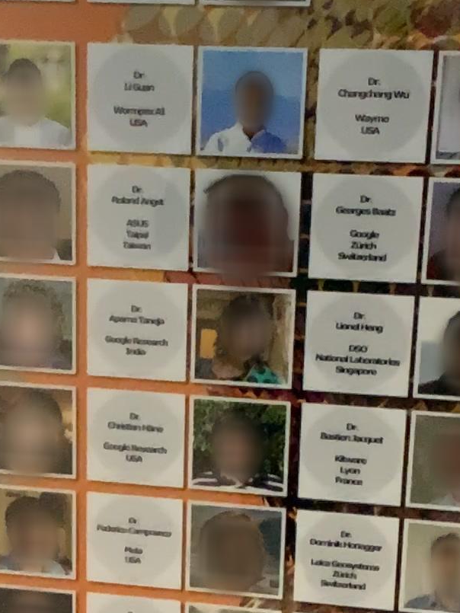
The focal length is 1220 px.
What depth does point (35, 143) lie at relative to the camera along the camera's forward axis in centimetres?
82

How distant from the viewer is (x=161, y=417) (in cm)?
86

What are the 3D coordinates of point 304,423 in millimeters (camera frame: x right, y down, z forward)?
(51, 80, 845)

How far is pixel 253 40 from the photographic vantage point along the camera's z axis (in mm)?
786

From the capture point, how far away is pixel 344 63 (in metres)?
0.78

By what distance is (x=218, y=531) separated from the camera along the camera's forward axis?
34.4 inches

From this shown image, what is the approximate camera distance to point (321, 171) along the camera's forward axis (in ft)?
2.63

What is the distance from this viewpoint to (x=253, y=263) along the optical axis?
2.69 ft

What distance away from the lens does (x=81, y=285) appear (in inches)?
33.1

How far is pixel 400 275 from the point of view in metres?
0.81
